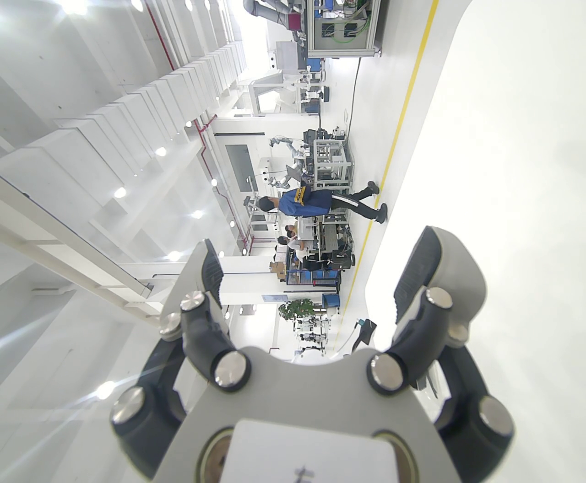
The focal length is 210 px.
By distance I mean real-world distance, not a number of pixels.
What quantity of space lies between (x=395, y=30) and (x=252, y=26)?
542.8 centimetres

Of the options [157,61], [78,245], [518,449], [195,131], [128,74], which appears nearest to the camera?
[518,449]

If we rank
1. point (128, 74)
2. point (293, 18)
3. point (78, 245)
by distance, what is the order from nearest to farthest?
point (293, 18) → point (78, 245) → point (128, 74)

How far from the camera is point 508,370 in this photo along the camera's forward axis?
0.873 ft

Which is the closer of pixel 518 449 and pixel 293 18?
pixel 518 449

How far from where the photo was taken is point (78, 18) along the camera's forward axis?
9.668 ft

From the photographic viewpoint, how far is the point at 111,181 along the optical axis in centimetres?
278.0

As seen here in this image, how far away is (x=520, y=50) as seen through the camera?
248mm

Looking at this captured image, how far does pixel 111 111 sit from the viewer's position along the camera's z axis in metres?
2.710

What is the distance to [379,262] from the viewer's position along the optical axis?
30.55 inches

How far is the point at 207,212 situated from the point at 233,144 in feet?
7.934

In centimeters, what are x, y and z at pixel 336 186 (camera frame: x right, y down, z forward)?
(54.3, -83.5, 434.4)

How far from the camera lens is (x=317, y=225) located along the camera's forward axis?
178.42 inches

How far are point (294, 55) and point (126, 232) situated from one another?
18.575ft

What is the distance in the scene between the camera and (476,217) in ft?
1.039

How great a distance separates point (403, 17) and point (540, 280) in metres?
2.817

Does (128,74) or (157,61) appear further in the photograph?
(157,61)

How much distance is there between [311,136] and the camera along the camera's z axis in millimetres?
4787

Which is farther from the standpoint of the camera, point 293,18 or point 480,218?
point 293,18

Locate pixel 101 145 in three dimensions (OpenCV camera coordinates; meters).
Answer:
(-2.703, -1.040, 2.633)

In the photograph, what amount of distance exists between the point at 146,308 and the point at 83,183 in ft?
11.001

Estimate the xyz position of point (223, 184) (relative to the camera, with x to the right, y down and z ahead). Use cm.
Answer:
(-277.7, -132.8, 647.7)

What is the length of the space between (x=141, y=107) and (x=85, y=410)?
5.412 meters
